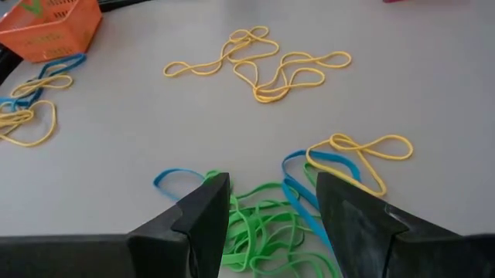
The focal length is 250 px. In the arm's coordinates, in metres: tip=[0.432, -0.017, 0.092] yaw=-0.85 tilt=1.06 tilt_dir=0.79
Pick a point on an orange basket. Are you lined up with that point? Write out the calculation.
Orange basket: at (50, 35)
Going straight down, the gripper lands at: (279, 249)
Error right in the image ≈ -0.304 m
Error up in the image ≈ 0.291 m
Image right, in the arm's axes = (cos(yaw), sin(yaw)) = (cos(-0.85), sin(-0.85)) = (0.660, -0.751)
Image up, in the arm's axes = (-sin(yaw), cos(yaw)) = (0.751, 0.660)
Move = error right × image right + error up × image up = -0.304 × (0.660, -0.751) + 0.291 × (0.751, 0.660) = (0.018, 0.420) m
Goal = tip + move = (0.432, -0.017) + (0.018, 0.420) = (0.450, 0.403) m
Length of the move = √(0.018² + 0.420²) = 0.420 m
Lined up (within 0.02 m)? 0.420 ≥ 0.02, so no
